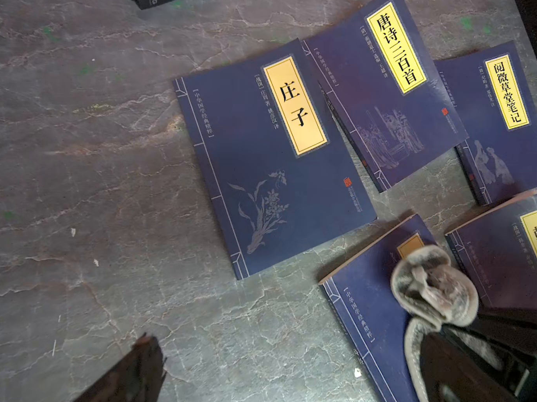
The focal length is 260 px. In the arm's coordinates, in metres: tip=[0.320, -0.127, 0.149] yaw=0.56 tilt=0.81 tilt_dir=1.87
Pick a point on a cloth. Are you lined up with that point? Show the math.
Cloth: at (433, 286)
Spot straight below the gripper: (249, 313)
Error right in the picture ≈ 0.152 m
Error up in the picture ≈ 0.019 m
Picture right, in the arm's axes = (cos(yaw), sin(yaw)) = (cos(0.56), sin(0.56)) = (0.847, 0.531)
Picture up, in the arm's axes = (-sin(yaw), cos(yaw)) = (-0.531, 0.847)
Move = error right · picture right + error up · picture up = 0.152 · (0.847, 0.531) + 0.019 · (-0.531, 0.847) = (0.119, 0.097) m
Goal = tip + move = (0.320, -0.127) + (0.119, 0.097) = (0.439, -0.030) m
Length of the move = √(0.119² + 0.097²) = 0.154 m
Lined up (within 0.02 m)? 0.154 ≥ 0.02, so no
